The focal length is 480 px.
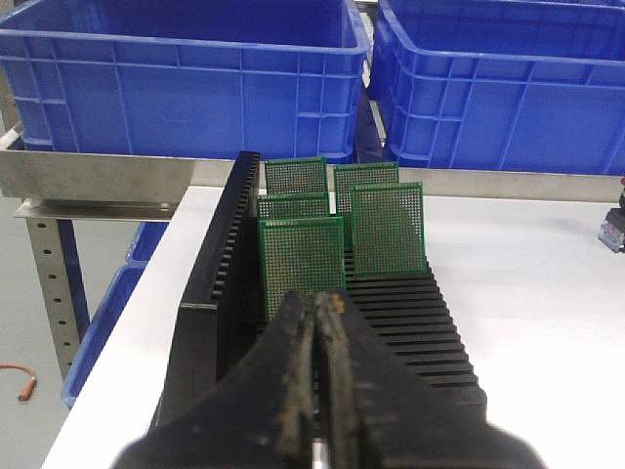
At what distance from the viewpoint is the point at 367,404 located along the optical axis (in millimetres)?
70

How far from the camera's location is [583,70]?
1.807 feet

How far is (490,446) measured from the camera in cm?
5.8

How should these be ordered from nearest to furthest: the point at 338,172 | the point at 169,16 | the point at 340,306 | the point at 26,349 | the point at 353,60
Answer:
the point at 340,306 → the point at 338,172 → the point at 353,60 → the point at 169,16 → the point at 26,349

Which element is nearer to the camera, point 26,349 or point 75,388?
point 75,388

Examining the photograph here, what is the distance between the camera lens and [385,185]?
0.40 m

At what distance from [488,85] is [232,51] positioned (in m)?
0.29

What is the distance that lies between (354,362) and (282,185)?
0.38 m

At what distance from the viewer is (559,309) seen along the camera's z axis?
1.390ft

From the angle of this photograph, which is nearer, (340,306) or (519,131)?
(340,306)

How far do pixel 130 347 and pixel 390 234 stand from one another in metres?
0.22

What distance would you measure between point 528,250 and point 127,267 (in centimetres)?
76.6

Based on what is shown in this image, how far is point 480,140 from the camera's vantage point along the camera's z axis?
601 millimetres

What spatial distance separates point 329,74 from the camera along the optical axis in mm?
544

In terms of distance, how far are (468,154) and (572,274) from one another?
200 mm

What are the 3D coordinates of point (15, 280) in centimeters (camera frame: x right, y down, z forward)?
(-105.0, 24.0, 170.1)

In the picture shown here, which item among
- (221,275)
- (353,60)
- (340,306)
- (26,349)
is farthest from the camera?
(26,349)

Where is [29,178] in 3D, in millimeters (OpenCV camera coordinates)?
(-357, -43, 609)

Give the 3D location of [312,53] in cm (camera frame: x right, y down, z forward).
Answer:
(0.0, -17.5, 52.7)

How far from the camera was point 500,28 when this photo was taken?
81.6cm

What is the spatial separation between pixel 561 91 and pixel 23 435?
4.348 ft

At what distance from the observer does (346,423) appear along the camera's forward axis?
0.08m

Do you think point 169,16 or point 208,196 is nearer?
point 208,196
